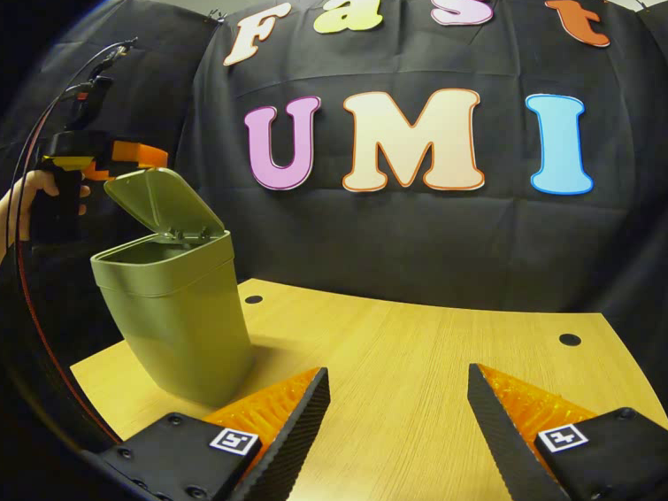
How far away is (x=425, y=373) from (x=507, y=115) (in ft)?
2.238

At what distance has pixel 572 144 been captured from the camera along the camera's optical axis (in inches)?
17.37

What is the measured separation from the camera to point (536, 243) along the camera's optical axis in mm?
548

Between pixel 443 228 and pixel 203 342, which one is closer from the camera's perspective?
pixel 203 342

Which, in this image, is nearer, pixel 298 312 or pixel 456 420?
pixel 456 420

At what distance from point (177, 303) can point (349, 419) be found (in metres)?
0.312

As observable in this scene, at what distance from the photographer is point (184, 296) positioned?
34.1 centimetres

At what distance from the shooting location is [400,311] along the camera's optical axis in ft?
2.322

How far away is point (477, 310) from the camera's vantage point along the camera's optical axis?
658 millimetres

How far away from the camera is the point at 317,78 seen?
692 mm

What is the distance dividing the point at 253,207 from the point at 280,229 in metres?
0.136

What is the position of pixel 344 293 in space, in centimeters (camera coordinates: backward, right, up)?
(-83.7, 2.9, -14.6)

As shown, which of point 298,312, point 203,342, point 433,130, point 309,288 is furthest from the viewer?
point 309,288

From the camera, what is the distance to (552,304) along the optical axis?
561 mm

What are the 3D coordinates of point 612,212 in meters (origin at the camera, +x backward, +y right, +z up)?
(-0.422, 0.661, 0.104)

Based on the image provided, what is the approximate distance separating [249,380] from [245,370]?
23 mm

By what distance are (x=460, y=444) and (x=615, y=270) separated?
0.636 metres

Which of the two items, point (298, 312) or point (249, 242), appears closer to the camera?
point (298, 312)

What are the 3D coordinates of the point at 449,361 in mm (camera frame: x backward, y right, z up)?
(-476, 214, -251)

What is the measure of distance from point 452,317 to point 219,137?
1010 mm

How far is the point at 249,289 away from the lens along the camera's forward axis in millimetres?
910

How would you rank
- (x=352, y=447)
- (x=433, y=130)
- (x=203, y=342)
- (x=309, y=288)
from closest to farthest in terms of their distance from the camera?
1. (x=352, y=447)
2. (x=203, y=342)
3. (x=433, y=130)
4. (x=309, y=288)

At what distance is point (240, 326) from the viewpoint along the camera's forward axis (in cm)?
48.6
